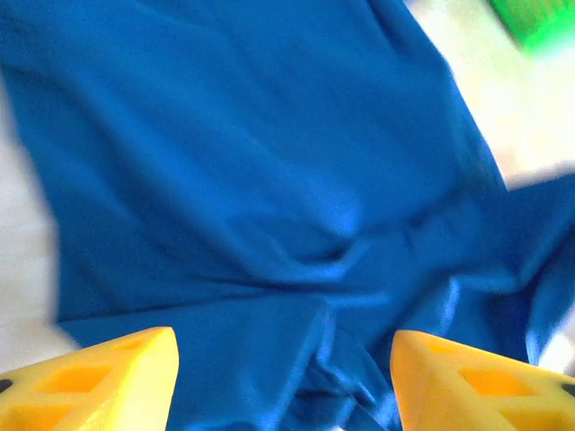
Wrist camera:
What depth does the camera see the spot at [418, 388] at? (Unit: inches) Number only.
3
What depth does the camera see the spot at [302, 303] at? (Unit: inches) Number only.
9
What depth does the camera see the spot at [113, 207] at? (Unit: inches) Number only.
9
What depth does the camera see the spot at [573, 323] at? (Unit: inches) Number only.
14
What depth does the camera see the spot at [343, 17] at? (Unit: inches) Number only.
14
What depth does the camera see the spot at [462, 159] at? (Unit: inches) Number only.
13
